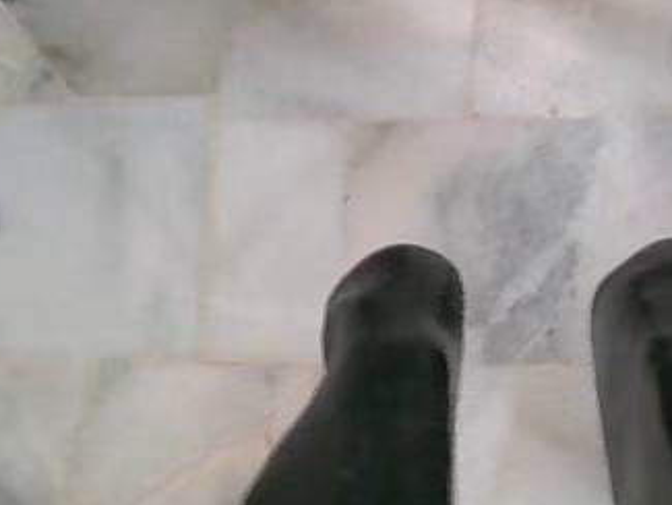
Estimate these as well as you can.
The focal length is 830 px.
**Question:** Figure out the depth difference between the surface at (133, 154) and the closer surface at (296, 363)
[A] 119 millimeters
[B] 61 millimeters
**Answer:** A

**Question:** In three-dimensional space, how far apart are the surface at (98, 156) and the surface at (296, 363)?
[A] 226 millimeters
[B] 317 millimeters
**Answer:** B

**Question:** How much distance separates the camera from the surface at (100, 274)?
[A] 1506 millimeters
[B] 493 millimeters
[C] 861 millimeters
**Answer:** C

